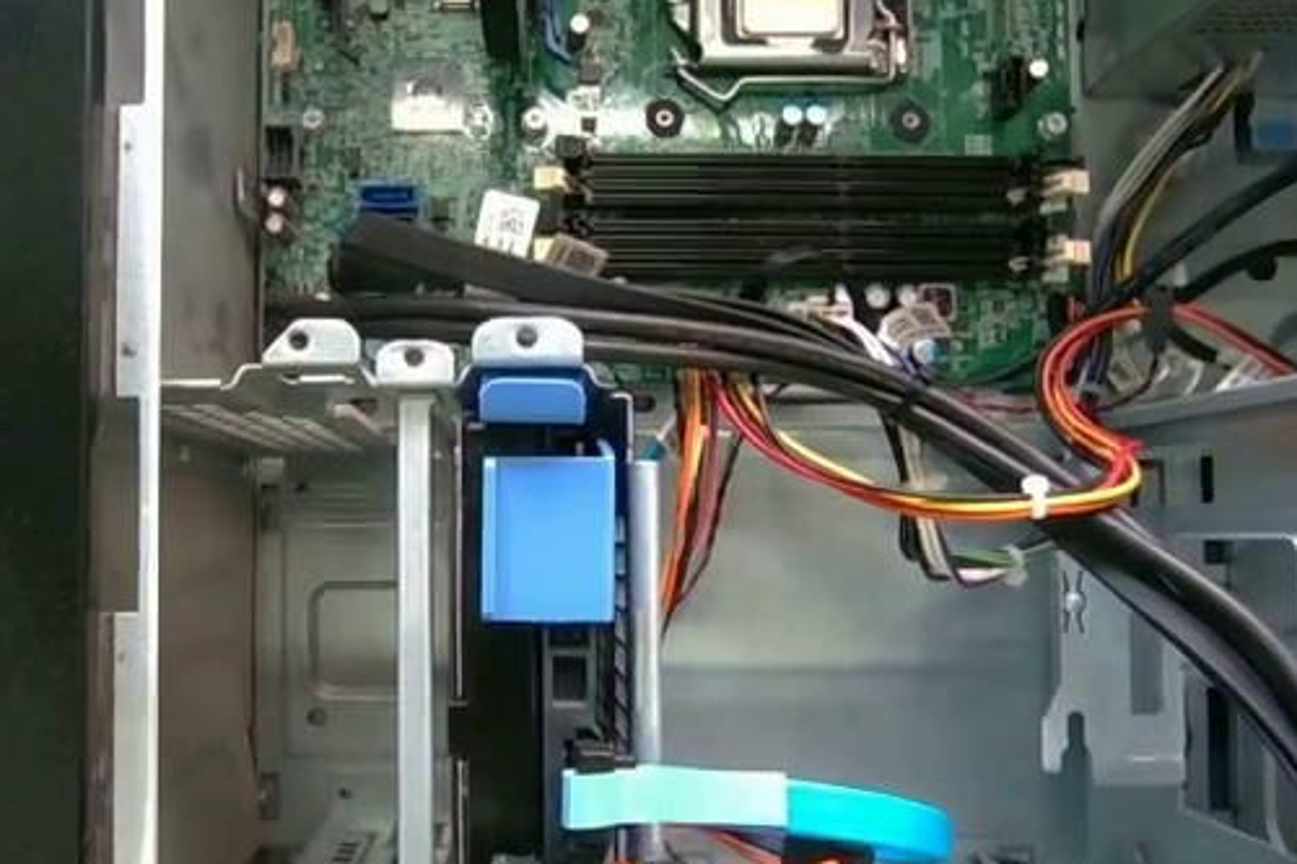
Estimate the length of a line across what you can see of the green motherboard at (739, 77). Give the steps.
Physical span ≈ 24.5 cm
Edge pixels: (263, 77), (1070, 77)
Apparent span = 1070 - 263 = 807 px
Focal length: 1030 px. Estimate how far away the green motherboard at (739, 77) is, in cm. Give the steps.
Distance = focal length × physical span / apparent span = 1030 × 24.5 / 807 = 31.3 cm
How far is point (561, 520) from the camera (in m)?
0.16
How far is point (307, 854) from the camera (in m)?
0.28
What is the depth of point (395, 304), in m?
0.24
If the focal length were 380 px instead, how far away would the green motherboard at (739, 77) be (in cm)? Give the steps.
Distance = focal length × physical span / apparent span = 380 × 24.5 / 807 = 11.5 cm
